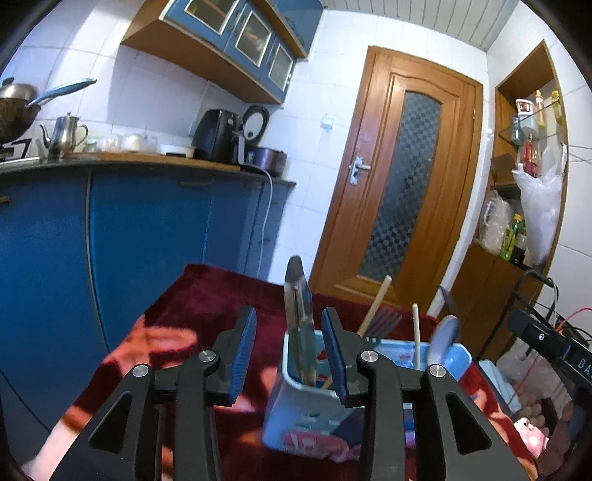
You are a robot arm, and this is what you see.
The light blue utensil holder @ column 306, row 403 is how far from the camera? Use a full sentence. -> The distance between the lens and the light blue utensil holder @ column 306, row 403 is 4.7 inches.
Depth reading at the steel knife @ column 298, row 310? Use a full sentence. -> The steel knife @ column 298, row 310 appears at a camera distance of 6.2 inches.
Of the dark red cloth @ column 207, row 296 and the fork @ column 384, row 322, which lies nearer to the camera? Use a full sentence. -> Out of the dark red cloth @ column 207, row 296 and the fork @ column 384, row 322, closest to the camera is the fork.
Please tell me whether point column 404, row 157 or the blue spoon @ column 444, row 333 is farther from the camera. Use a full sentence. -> As for point column 404, row 157 and the blue spoon @ column 444, row 333, the farther away is point column 404, row 157.
